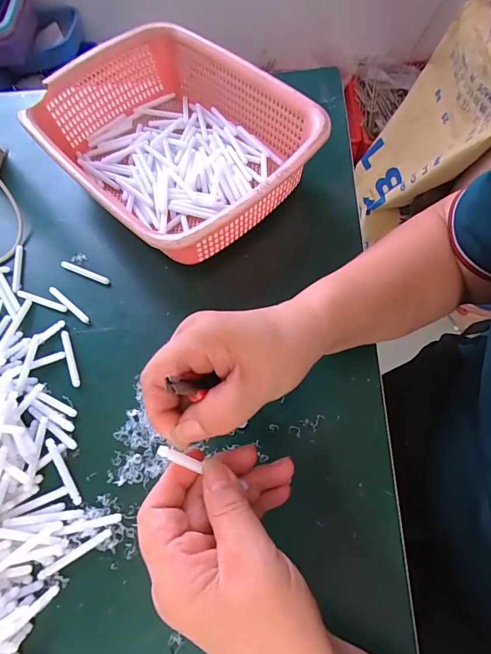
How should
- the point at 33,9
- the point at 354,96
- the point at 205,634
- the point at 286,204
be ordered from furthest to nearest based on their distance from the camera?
the point at 354,96, the point at 33,9, the point at 286,204, the point at 205,634

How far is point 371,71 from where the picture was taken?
4.326ft

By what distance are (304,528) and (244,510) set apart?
0.11m

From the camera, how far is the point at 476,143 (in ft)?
2.65

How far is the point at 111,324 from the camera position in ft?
1.23

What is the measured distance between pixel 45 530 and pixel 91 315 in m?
0.19

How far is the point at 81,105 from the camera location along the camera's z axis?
1.459ft

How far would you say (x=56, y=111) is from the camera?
1.409 feet

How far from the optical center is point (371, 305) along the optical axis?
11.22 inches

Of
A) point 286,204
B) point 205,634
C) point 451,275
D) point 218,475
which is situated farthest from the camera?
point 286,204

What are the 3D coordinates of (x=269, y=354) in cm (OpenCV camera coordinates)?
(1.4, 1.6, 22.5)

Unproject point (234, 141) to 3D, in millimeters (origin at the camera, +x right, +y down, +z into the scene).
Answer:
(-12, -214, 441)

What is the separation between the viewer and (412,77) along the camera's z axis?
1.29 meters

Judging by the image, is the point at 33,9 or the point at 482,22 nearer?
the point at 482,22

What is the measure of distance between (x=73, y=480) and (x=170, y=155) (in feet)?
1.14

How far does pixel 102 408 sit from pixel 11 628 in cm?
16.0

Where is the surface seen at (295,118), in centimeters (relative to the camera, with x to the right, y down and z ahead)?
(5.1, -21.0, 38.5)

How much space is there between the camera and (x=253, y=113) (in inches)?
16.85

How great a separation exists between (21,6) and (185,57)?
98.9 cm

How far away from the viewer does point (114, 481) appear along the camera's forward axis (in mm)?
313

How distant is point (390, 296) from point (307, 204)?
16.8 cm

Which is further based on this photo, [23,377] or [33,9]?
[33,9]

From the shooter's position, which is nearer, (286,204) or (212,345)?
(212,345)
